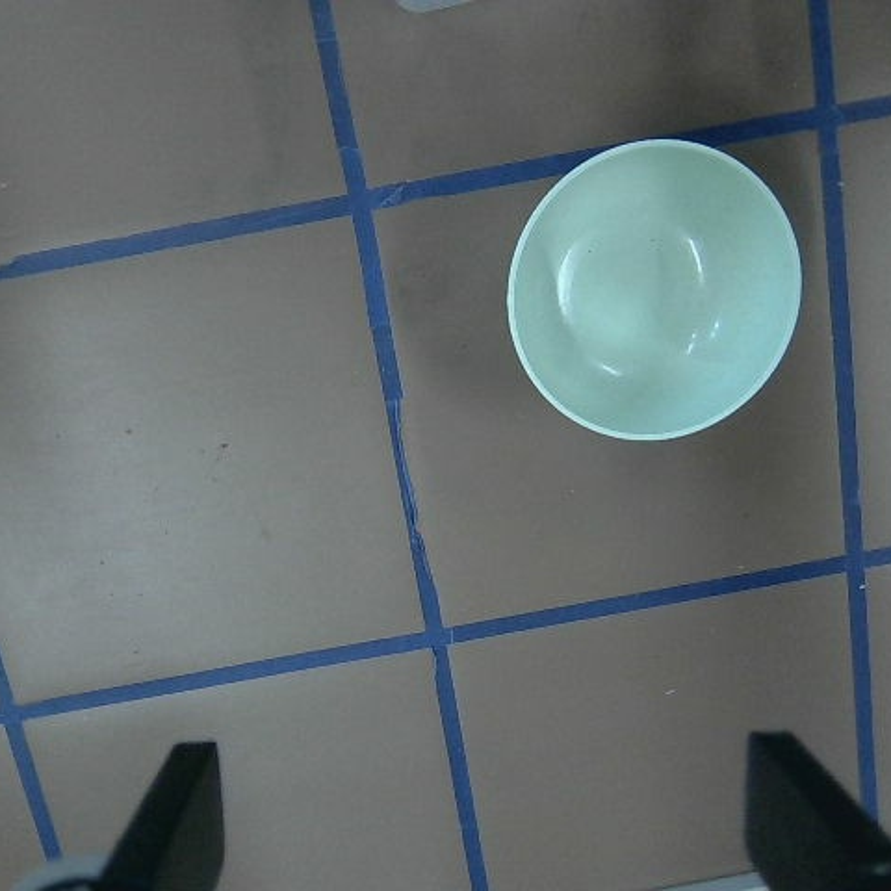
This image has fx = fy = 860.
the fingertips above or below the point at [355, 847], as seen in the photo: above
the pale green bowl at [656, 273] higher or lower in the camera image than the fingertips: higher
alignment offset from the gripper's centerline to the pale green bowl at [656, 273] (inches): 4.4 right / 4.5 up
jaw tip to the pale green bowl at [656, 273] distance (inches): 13.3
